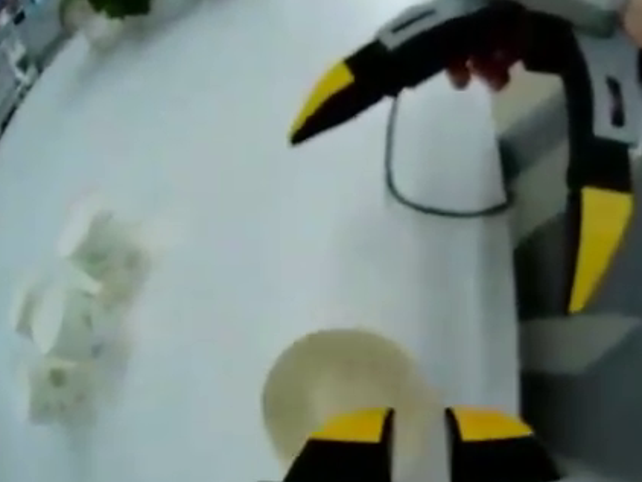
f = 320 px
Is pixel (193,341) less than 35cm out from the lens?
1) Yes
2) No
1) Yes

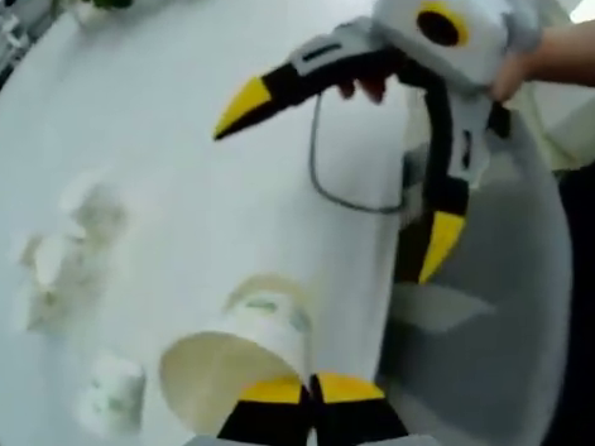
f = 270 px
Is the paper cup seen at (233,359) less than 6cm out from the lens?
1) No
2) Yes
1) No

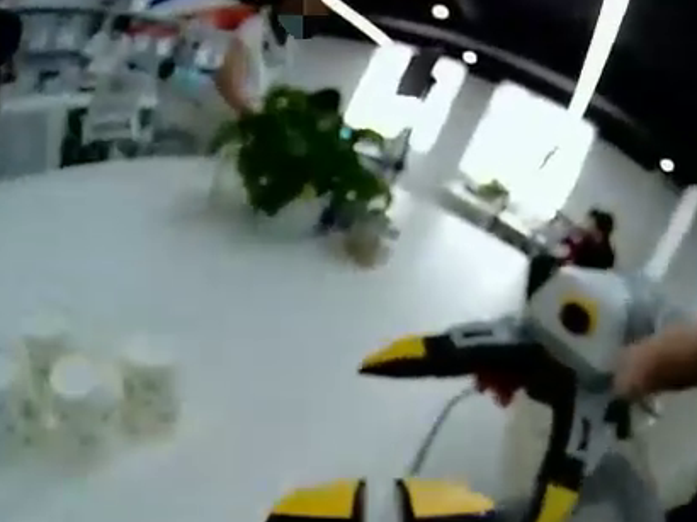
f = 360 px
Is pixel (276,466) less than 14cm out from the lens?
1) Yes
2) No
2) No

